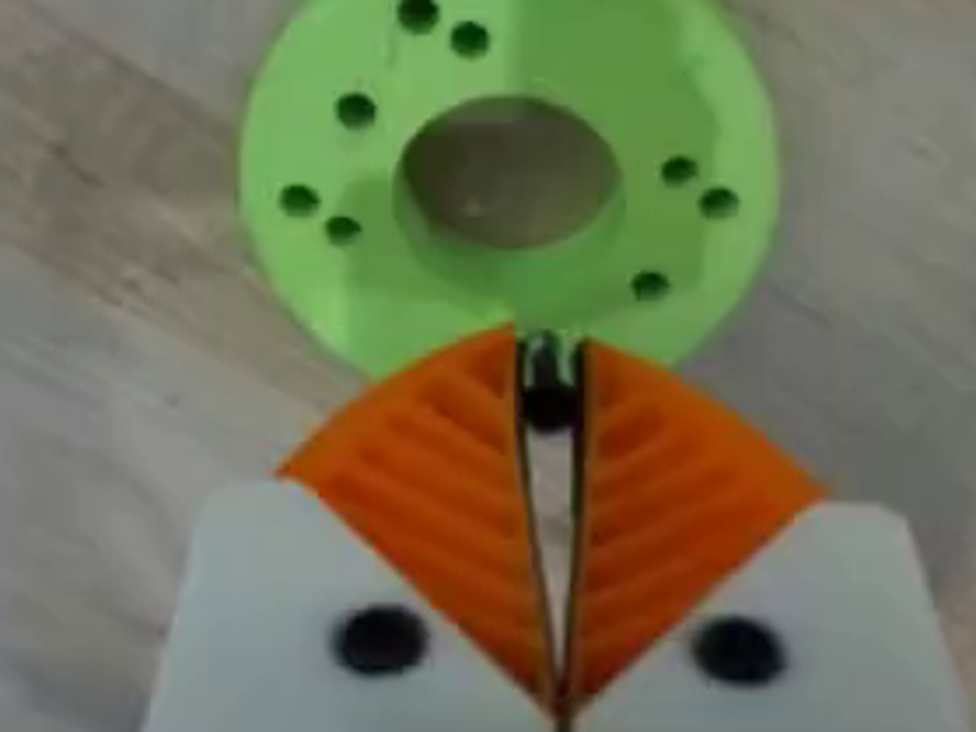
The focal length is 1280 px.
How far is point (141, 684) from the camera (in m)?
0.298
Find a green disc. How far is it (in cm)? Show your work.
Location: (508, 1)
Edges: (243, 148), (771, 122)
Size in pixels = sqrt((771 - 243)^2 + (148 - 122)^2) = 529 px
Real size: about 8.4 cm
Depth = focal length * real size / size in pixels = 1280 * 8.4 / 529 = 20.3 cm
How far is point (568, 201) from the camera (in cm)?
22.4
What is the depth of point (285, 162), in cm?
20.6
